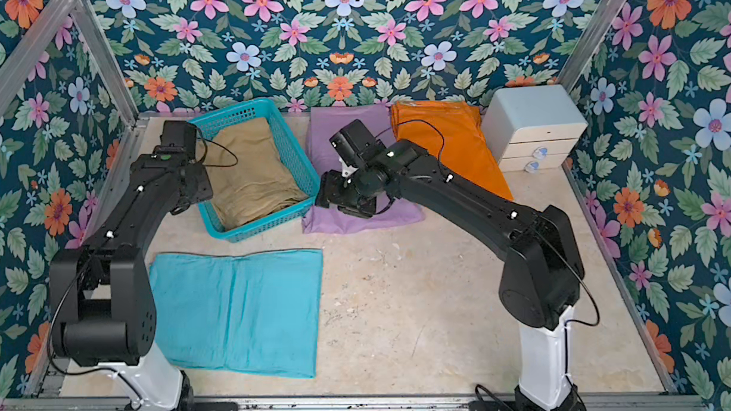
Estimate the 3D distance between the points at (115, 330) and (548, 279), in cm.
48.9
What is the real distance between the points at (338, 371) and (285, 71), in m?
0.728
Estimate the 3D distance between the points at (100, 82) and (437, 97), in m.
0.907
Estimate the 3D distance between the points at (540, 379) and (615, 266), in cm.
52.6
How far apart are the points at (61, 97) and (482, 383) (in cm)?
103.6
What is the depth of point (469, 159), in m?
1.105
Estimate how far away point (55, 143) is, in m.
0.946
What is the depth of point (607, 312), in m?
0.887
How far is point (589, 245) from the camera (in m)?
0.980
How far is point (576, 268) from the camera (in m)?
0.533
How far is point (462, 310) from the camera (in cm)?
88.6
